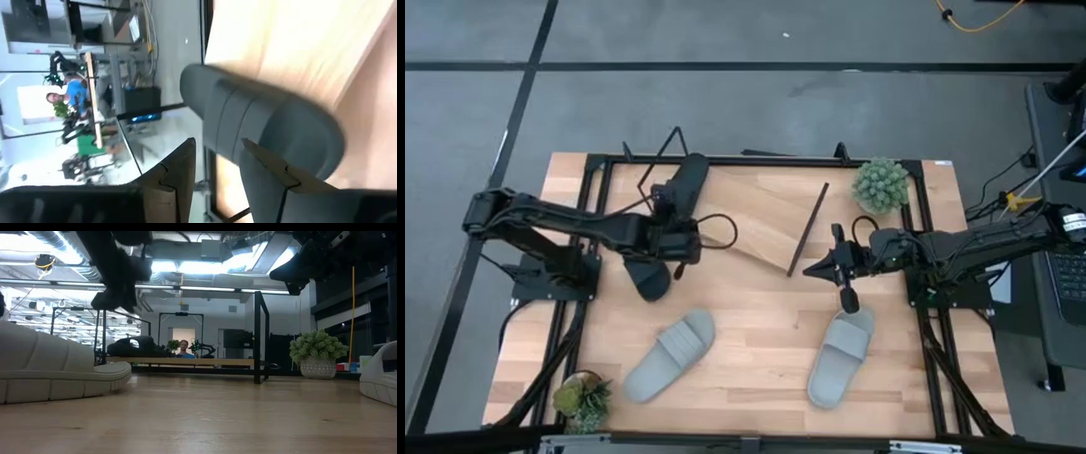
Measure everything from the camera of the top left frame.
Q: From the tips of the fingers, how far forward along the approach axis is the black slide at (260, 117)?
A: 7.0 centimeters from the fingertips.
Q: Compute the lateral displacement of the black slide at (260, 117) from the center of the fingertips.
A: Looks like 4.3 centimeters to the right.
